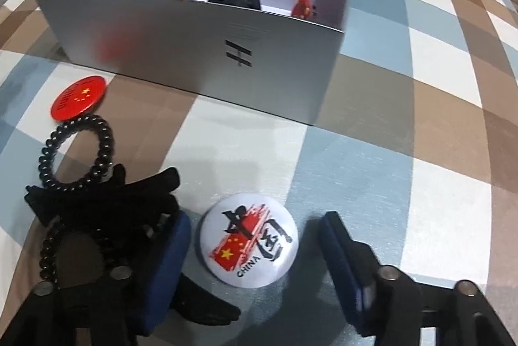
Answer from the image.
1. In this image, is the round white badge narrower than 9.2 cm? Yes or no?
Yes.
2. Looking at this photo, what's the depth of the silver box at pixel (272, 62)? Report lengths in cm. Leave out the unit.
11.6
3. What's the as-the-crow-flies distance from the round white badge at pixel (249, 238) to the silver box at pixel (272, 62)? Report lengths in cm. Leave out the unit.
7.5
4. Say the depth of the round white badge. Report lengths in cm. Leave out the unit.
11.4
